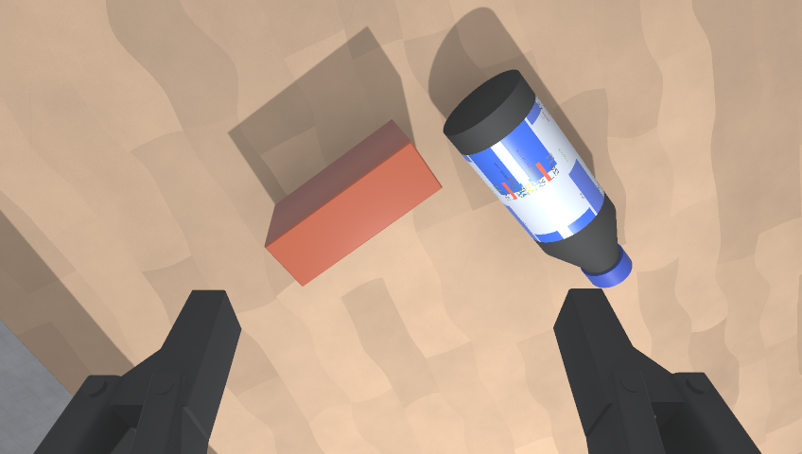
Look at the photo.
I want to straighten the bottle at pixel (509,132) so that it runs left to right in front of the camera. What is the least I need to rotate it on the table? 49°.
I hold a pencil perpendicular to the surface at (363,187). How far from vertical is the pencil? 0°.
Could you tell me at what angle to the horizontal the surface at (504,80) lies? 90°.
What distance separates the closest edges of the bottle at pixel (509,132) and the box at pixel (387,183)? 0.02 m.
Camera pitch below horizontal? 66°.
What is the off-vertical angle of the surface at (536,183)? 75°.
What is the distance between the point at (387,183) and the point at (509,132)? 0.07 m.
